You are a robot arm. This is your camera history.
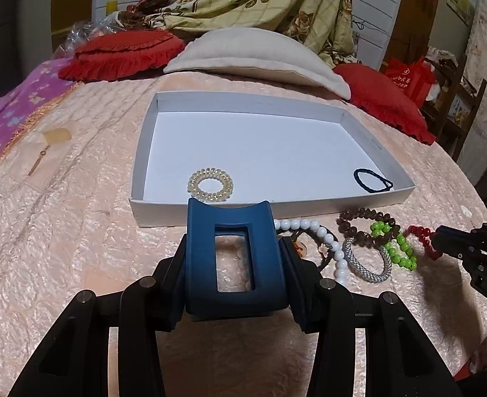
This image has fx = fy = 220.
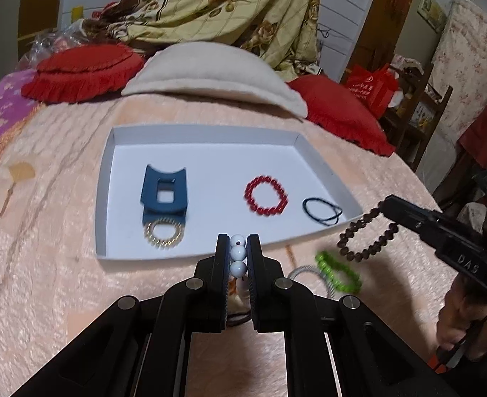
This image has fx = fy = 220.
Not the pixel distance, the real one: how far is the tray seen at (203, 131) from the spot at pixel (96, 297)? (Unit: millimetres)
277 millimeters.

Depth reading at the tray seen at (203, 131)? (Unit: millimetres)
333 millimeters.

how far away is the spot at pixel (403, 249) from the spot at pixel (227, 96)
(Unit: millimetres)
480 millimeters.

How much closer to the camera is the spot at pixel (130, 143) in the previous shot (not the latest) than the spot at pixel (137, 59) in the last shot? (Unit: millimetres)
184 millimeters.

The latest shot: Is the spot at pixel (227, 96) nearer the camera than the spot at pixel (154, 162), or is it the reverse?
The spot at pixel (154, 162).

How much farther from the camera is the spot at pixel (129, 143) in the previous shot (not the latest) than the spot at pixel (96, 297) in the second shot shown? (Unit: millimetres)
79 millimeters.

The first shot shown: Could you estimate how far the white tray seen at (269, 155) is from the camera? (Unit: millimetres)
263 millimeters.

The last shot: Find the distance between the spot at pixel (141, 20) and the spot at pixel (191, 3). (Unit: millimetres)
231 millimeters.

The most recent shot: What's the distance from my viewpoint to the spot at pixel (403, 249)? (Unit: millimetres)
308 millimeters.

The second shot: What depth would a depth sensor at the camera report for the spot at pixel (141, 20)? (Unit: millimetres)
641 millimeters.

